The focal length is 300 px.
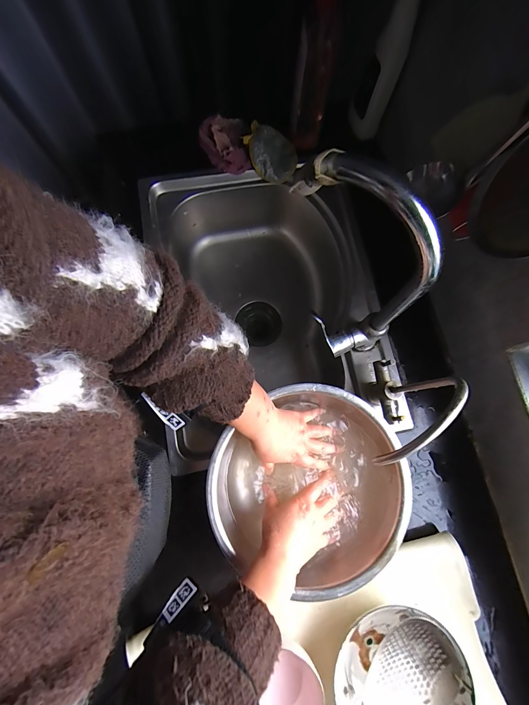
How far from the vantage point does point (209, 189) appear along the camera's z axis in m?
0.64

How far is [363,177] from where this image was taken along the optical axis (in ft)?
0.93

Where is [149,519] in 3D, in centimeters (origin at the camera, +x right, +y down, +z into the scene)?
(-13.8, 20.0, 36.2)

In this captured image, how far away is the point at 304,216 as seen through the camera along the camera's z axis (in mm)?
707

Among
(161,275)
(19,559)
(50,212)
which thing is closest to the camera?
(19,559)

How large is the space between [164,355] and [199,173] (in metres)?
0.52

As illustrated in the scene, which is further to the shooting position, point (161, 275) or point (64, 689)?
point (161, 275)

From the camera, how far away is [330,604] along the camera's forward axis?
0.47 meters

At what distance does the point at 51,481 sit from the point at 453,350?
59.5 centimetres

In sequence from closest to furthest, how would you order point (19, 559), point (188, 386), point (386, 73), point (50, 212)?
point (19, 559), point (50, 212), point (188, 386), point (386, 73)

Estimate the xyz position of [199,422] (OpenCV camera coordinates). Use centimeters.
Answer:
(-11.6, 12.4, 53.8)

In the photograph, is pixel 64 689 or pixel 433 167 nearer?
pixel 64 689

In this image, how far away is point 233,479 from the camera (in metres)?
0.48

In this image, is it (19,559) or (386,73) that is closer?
(19,559)

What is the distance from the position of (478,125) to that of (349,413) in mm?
414

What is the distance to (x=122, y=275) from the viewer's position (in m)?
0.23

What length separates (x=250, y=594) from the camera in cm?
32.0

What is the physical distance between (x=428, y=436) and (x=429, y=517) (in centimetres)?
33.5

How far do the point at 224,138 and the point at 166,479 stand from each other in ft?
2.12

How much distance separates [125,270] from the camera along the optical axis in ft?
0.75

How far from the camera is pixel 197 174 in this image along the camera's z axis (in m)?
0.63

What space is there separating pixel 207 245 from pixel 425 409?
0.61 m

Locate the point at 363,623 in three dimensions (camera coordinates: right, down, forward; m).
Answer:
(0.149, 0.407, 0.454)
